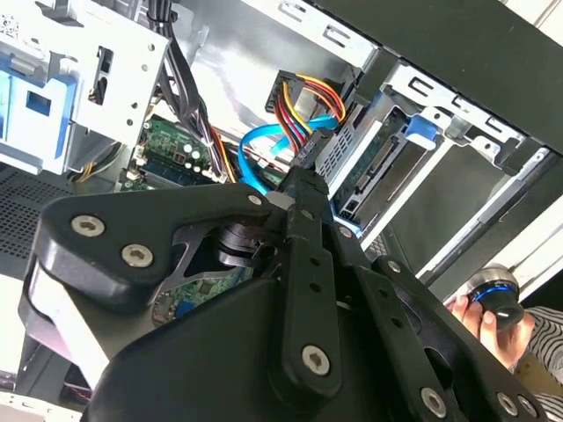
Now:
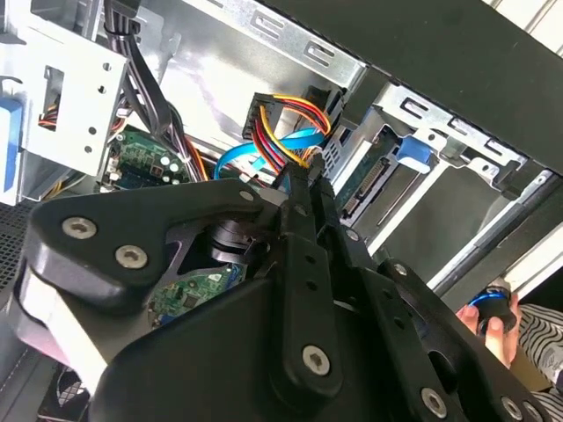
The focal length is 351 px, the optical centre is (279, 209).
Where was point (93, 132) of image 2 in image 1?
[135, 106]
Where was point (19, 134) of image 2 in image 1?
[71, 108]
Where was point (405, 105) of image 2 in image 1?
[412, 84]
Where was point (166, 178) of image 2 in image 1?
[188, 165]
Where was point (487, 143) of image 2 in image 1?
[488, 121]
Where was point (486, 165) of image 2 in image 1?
[488, 144]
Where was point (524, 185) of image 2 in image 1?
[523, 162]
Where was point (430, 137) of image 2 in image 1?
[436, 116]
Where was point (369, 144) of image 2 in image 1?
[379, 124]
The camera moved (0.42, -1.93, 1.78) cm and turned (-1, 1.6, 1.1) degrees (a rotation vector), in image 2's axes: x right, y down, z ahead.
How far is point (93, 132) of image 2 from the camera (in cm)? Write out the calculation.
Same point in image 1: (135, 106)
Lens distortion: small
Corrected for the turn = (135, 106) rotated by (1, -1.6, -1.1) degrees = (121, 101)
Disparity in y = 101 - 132 = -31 px
Pixels from centre = 101 - 209 = -108 px
Depth = (focal length · move down - pixels from centre · move ahead) / disparity = (351 · (-1.93) - (-108) · 1.78) / (-31) = (-677.43 - (-192.24)) / (-31) = -485.19 / (-31) = 15.7 cm
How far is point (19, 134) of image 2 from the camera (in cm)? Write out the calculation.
Same point in image 1: (71, 108)
Lens distortion: small
Corrected for the turn = (71, 108) rotated by (1, -1.6, -1.1) degrees = (54, 104)
Disparity in x = 54 - 19 = 35 px
Pixels from centre = 54 - 279 = -225 px
Depth = (focal length · move right - pixels from centre · move ahead) / disparity = (351 · 0.42 - (-225) · 1.78) / 35 = (147.42 - (-400.5)) / 35 = 547.92 / 35 = 15.7 cm
